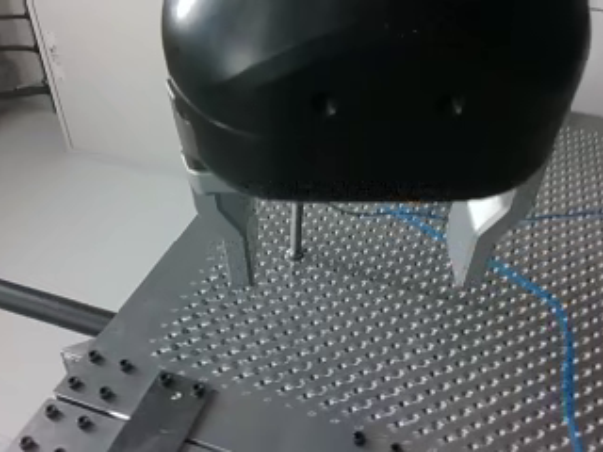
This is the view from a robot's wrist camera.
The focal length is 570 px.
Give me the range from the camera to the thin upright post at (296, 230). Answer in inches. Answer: Depth: 23.7 in.
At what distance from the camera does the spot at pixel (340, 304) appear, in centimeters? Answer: The spot at pixel (340, 304) sits about 57.1 cm away.
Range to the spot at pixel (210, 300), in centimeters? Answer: I'd estimate 56.8 cm.
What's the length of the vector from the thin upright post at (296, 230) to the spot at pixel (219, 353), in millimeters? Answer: 155 mm or so.
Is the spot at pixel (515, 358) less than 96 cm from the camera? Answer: Yes
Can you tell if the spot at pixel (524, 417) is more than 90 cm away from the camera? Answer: No
